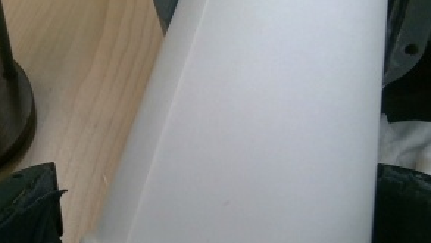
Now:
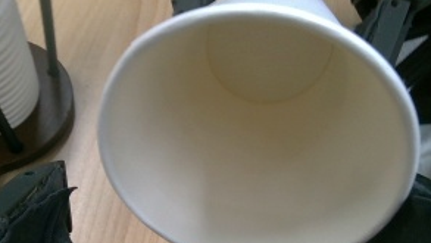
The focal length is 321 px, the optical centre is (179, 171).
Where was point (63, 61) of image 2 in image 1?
[22, 62]
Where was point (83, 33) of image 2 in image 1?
[44, 31]
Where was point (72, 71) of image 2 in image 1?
[33, 73]
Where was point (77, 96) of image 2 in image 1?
[38, 100]
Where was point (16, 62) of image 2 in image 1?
out of view
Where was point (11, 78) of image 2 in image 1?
out of view
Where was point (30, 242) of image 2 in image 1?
on the gripper
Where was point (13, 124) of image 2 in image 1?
out of view
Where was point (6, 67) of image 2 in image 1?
out of view
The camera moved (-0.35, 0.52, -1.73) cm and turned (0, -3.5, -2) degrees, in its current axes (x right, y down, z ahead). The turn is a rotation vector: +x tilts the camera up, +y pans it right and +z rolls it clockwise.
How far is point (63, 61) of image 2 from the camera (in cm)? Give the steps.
In image 1: (22, 62)
Lens distortion: small
Corrected for the turn = (22, 62) rotated by (0, 3.5, 2) degrees = (49, 60)
Parallax in x = 49 − 63 = -14 px
Pixels from centre = 49 − 179 = -130 px
Depth = (focal length × move right − pixels from centre × move ahead) ÷ parallax = (321 × (-0.35) − (-130) × (-1.73)) ÷ (-14) = (-112.35 − 224.9) ÷ (-14) = -337.25 ÷ (-14) = 24.1 cm
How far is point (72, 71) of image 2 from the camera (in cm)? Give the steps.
In image 1: (33, 73)
Lens distortion: small
Corrected for the turn = (33, 73) rotated by (0, 3.5, 2) degrees = (59, 71)
Parallax in x = 59 − 72 = -13 px
Pixels from centre = 59 − 179 = -120 px
Depth = (focal length × move right − pixels from centre × move ahead) ÷ parallax = (321 × (-0.35) − (-120) × (-1.73)) ÷ (-13) = (-112.35 − 207.6) ÷ (-13) = -319.95 ÷ (-13) = 24.6 cm
